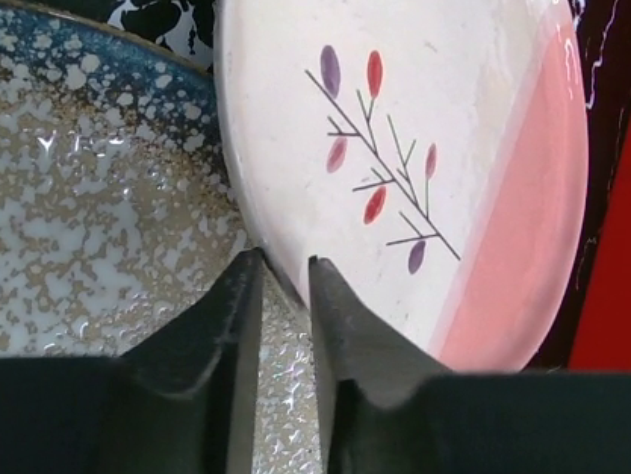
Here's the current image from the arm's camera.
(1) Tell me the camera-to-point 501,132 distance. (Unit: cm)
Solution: 23.4 centimetres
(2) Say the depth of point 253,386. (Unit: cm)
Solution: 11.4 centimetres
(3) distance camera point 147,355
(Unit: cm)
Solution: 8.2 centimetres
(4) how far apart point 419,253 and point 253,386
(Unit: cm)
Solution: 10.4 centimetres
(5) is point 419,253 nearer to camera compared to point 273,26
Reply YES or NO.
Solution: NO
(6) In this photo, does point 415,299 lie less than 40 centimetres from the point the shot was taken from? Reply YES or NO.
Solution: YES
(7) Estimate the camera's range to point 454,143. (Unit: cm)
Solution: 21.6 centimetres
